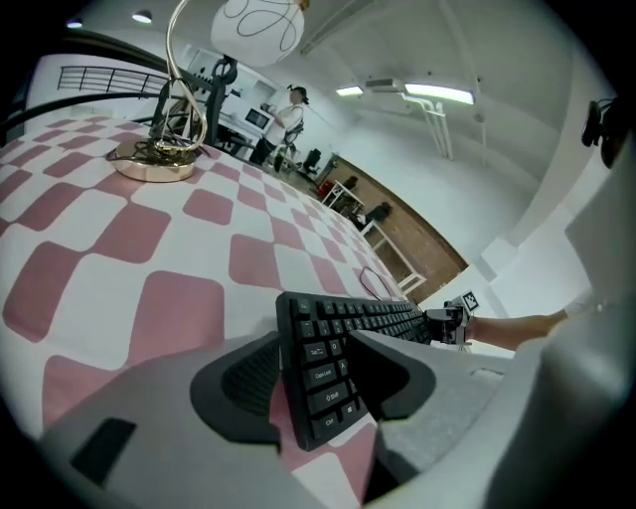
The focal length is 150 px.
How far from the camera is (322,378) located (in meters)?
0.102

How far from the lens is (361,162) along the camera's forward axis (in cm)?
396.0

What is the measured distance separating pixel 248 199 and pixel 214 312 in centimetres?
24.4

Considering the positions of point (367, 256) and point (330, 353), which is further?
point (367, 256)

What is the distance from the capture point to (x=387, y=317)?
227 mm

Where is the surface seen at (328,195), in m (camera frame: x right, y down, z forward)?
(0.291, -1.604, 3.784)

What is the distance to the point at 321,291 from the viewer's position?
0.231 metres

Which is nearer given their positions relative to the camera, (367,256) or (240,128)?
(367,256)

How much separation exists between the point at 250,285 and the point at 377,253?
11.228 ft

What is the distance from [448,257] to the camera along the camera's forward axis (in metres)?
2.174

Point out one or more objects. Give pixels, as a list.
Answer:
- lamp [160, 149]

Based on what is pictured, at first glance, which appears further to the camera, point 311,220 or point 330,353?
point 311,220

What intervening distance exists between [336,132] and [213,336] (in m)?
6.587

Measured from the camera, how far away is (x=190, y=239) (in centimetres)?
14.2

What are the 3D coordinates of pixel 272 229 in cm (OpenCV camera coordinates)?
(-8.1, -4.9, 26.5)

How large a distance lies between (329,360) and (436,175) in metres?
3.781

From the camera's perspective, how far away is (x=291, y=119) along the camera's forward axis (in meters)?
1.585

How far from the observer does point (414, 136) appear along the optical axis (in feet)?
9.052
